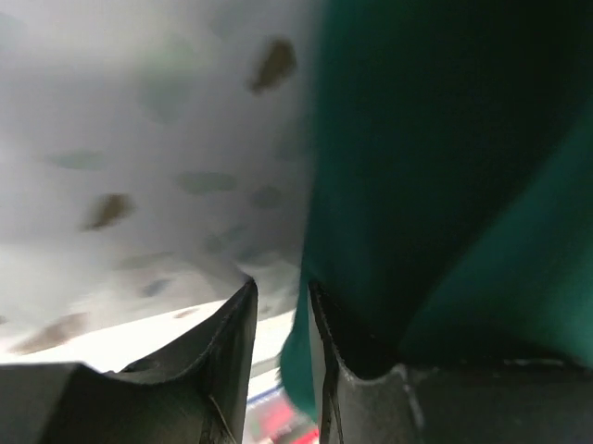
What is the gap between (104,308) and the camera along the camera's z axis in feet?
0.362

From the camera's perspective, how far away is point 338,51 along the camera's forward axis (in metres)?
0.076

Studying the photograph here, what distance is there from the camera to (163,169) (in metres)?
0.080

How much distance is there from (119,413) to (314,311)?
0.073 meters

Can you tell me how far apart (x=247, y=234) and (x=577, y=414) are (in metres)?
0.097

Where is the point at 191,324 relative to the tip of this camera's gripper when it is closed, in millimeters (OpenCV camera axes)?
(-38, 17, 2)

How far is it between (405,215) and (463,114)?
0.110 ft

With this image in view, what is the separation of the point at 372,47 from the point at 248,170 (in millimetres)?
41

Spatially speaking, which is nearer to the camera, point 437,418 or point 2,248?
point 437,418

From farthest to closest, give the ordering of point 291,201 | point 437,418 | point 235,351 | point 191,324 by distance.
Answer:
point 191,324, point 291,201, point 235,351, point 437,418

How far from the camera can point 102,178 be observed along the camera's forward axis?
0.243 ft

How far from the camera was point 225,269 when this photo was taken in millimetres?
128

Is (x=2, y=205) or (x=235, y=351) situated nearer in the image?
(x=2, y=205)

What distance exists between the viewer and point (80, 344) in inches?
4.72

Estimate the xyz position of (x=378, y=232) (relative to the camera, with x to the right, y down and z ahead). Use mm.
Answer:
(24, 2, 117)

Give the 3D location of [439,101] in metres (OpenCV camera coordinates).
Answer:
(0.036, -0.032, 0.093)

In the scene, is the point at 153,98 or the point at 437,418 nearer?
the point at 437,418

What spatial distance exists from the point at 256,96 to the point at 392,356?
6.2cm

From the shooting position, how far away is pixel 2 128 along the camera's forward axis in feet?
0.189

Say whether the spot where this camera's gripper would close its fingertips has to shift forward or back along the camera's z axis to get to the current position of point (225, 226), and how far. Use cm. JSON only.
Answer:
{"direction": "back", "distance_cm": 4.0}

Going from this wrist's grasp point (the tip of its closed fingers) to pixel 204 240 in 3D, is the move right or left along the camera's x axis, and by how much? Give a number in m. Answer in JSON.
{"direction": "left", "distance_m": 0.021}

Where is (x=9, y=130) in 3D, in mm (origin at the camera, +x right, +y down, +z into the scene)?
(-48, -15, 58)

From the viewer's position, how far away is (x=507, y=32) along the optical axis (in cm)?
8.2

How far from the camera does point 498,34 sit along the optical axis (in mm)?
82

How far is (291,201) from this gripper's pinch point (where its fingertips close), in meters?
0.047

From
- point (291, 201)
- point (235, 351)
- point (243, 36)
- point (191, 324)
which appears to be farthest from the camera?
point (191, 324)

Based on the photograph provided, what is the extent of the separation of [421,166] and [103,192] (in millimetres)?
82
